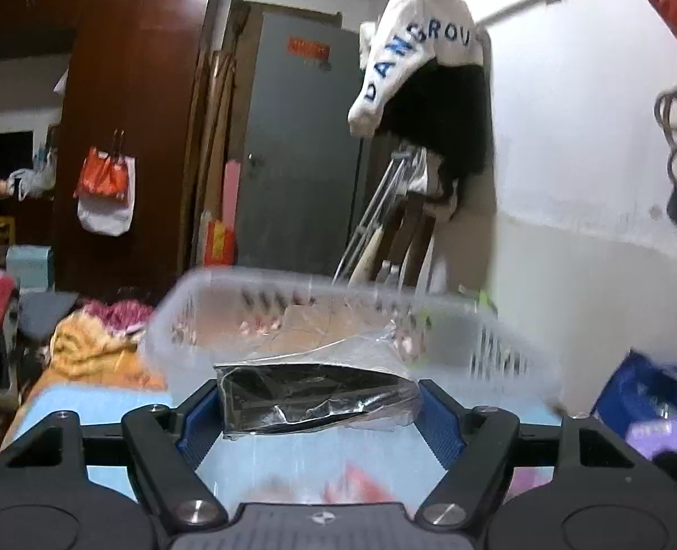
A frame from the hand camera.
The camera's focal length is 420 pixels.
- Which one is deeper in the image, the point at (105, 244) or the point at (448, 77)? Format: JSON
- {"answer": "point at (105, 244)"}
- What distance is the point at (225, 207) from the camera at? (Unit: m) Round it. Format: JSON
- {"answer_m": 2.6}
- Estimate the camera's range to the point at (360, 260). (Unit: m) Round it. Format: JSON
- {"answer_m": 1.9}
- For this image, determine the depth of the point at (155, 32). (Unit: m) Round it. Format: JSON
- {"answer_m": 1.9}
